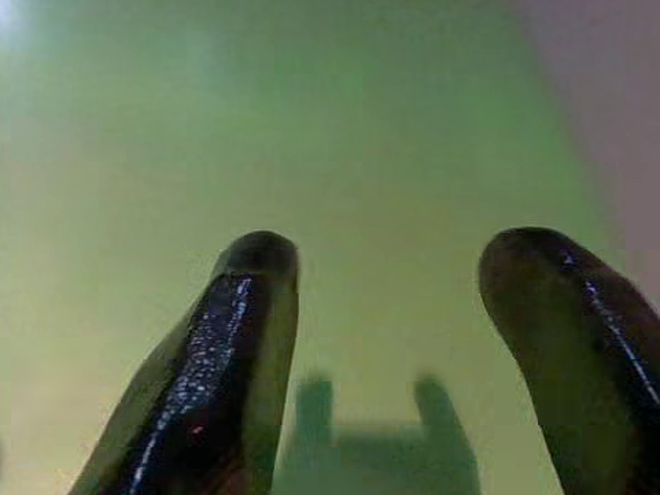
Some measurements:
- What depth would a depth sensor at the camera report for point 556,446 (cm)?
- 7.7 centimeters
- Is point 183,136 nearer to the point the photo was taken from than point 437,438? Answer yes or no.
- No
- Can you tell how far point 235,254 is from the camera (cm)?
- 8.8 centimeters
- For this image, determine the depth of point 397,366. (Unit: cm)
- 23.5 centimeters
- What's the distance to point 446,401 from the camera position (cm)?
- 23.0 centimeters
